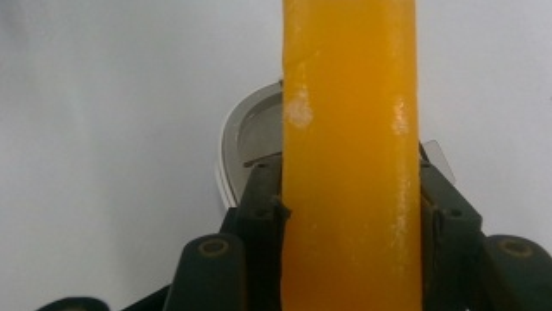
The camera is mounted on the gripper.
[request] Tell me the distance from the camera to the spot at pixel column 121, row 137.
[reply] 22.4 cm
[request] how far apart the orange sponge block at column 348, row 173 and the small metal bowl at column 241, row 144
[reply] 8.7 cm
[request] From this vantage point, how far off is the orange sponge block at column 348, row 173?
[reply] 8.1 cm
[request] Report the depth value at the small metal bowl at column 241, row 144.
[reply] 16.2 cm
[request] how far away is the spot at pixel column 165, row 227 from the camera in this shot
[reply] 21.2 cm
